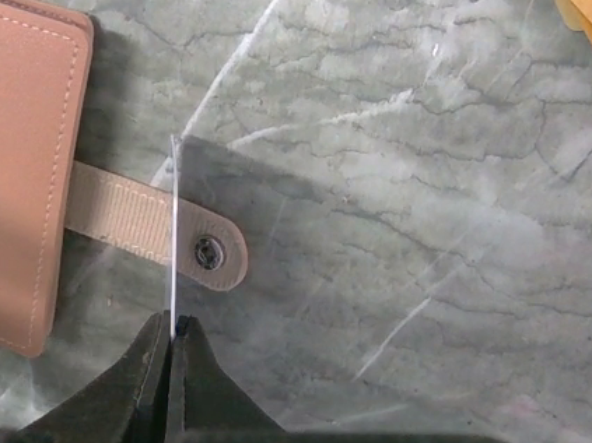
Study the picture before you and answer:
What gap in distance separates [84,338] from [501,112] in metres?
0.14

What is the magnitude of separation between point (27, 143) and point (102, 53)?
3.2 centimetres

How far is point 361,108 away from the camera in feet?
0.49

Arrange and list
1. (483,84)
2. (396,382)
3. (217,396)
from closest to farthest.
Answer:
1. (217,396)
2. (483,84)
3. (396,382)

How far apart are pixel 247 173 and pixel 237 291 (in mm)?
34

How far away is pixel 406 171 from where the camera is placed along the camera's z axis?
150mm

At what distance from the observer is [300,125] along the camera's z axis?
0.505 feet

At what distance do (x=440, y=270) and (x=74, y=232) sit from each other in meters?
0.11

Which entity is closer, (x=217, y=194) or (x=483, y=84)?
(x=483, y=84)

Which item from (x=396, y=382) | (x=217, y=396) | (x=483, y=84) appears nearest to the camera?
(x=217, y=396)

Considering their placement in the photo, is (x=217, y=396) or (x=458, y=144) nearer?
(x=217, y=396)

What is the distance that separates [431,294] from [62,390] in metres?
0.13

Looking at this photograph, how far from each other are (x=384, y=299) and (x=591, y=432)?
2.24 inches

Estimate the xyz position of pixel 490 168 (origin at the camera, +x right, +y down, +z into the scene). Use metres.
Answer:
(0.043, -0.012, 0.145)

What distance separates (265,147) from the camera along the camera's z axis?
0.16 m

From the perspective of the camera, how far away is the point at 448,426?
0.16 metres

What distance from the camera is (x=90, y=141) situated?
6.74 inches

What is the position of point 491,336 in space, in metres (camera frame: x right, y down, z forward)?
(0.047, 0.028, 0.155)

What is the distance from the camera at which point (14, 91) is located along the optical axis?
155mm

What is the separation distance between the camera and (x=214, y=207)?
16.6cm

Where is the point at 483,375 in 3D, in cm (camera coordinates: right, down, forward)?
(4.6, 3.8, 15.8)

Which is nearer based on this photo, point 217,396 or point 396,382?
point 217,396

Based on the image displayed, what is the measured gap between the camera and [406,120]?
0.15 metres
